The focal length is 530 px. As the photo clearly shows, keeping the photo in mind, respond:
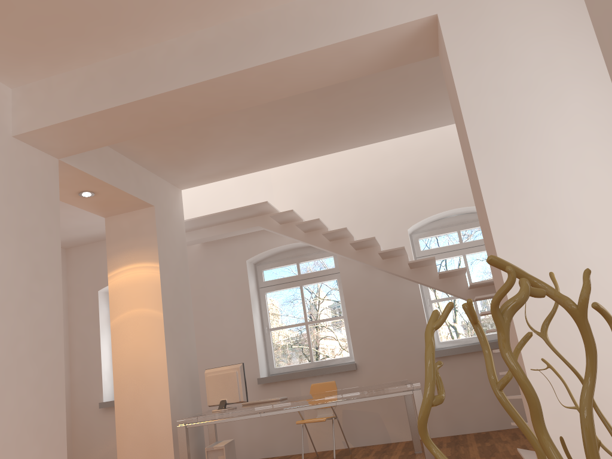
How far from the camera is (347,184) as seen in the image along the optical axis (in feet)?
24.2

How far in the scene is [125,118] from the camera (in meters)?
3.95

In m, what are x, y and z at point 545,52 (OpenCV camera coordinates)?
(1.39, -1.02, 3.06)

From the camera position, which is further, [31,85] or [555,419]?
[31,85]

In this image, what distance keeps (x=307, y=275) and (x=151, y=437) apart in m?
3.12

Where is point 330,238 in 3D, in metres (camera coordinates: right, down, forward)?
(0.29, 0.11, 6.42)

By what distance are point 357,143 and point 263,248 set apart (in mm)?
2262

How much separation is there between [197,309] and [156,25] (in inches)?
186

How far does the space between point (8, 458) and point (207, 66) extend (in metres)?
2.85

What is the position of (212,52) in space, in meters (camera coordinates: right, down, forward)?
(-0.64, -1.22, 3.65)

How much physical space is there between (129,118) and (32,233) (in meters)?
1.13

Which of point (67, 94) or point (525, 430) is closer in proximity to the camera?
point (525, 430)

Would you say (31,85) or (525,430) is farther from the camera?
(31,85)

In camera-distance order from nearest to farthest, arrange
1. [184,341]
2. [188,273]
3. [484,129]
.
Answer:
1. [484,129]
2. [184,341]
3. [188,273]

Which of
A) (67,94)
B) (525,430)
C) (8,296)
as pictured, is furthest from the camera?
(67,94)

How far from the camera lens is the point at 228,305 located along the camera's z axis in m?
7.44

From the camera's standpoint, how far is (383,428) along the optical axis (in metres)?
6.57

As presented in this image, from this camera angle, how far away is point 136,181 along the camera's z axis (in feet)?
18.4

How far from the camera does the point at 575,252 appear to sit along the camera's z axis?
9.15ft

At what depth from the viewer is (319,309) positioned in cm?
924

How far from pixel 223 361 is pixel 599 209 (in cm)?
557

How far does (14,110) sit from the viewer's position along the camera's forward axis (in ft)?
13.1

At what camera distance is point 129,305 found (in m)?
5.68
